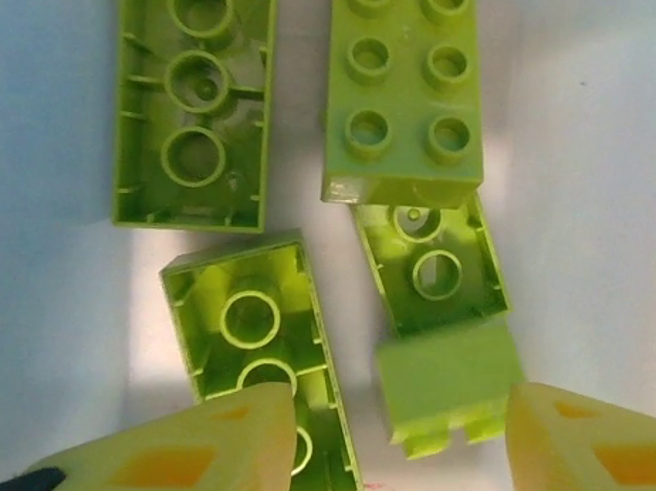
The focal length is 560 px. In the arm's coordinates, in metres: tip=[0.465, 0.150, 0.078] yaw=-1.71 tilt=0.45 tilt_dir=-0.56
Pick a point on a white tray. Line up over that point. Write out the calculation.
White tray: pixel (618, 141)
Going straight down, the gripper lands at: (356, 320)
Error right in the picture ≈ 0.043 m
Error up in the picture ≈ 0.045 m
Picture right, in the arm's axes = (cos(yaw), sin(yaw)) = (cos(-1.71), sin(-1.71)) = (-0.139, -0.990)
Picture up, in the arm's axes = (-sin(yaw), cos(yaw)) = (0.990, -0.139)
Move = error right * picture right + error up * picture up = 0.043 * (-0.139, -0.990) + 0.045 * (0.990, -0.139) = (0.039, -0.049) m
Goal = tip + move = (0.465, 0.150) + (0.039, -0.049) = (0.504, 0.101) m
Length of the move = sqrt(0.039^2 + (-0.049)^2) = 0.063 m
Lined up before the move (within 0.02 m)? 0.063 >= 0.02, so no
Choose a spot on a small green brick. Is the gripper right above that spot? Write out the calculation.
Small green brick: pixel (447, 395)
Going straight down, the gripper lands at: (356, 320)
Error right in the picture ≈ 0.017 m
Error up in the picture ≈ -0.010 m
Picture right, in the arm's axes = (cos(yaw), sin(yaw)) = (cos(-1.71), sin(-1.71)) = (-0.139, -0.990)
Picture up, in the arm's axes = (-sin(yaw), cos(yaw)) = (0.990, -0.139)
Move = error right * picture right + error up * picture up = 0.017 * (-0.139, -0.990) + (-0.010) * (0.990, -0.139) = (-0.012, -0.015) m
Goal = tip + move = (0.465, 0.150) + (-0.012, -0.015) = (0.453, 0.135) m
Length of the move = sqrt((-0.012)^2 + (-0.015)^2) = 0.019 m
Lined up (within 0.02 m)? 0.019 < 0.02, so yes
